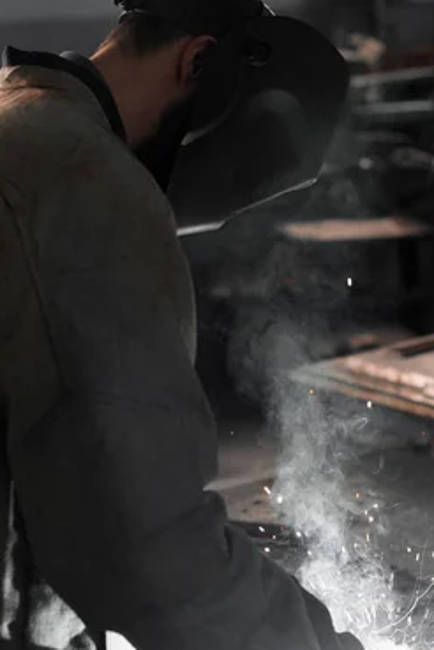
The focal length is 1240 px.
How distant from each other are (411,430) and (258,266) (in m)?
1.91

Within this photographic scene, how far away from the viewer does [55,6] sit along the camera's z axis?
618cm

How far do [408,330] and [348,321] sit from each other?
0.25m

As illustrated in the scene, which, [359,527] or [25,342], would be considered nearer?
[25,342]

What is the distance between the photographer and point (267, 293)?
4347mm

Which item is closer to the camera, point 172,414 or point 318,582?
point 172,414

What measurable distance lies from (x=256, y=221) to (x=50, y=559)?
3741mm

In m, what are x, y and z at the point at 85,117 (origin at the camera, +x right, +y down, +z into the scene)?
(-0.11, -0.18, 1.06)

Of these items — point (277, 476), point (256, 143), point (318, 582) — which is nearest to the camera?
point (256, 143)

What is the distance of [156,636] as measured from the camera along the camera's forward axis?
103cm

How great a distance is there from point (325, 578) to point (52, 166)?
1.11m

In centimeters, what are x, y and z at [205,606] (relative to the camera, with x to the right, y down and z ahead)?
(-1, 23, 103)

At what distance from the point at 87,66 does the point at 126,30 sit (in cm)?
8

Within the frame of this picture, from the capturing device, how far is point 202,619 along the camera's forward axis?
1.03m

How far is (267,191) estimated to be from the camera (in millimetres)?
1314

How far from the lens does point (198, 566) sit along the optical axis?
101cm

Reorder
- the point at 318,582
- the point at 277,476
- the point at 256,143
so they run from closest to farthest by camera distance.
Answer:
the point at 256,143
the point at 318,582
the point at 277,476

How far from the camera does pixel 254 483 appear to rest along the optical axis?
2.30 metres

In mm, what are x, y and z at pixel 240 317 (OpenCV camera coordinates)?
(80, -24, 4186)

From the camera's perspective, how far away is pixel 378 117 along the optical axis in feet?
19.3

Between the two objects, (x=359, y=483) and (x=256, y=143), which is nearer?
(x=256, y=143)

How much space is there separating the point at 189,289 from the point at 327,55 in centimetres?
39

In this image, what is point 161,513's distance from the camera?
3.25ft
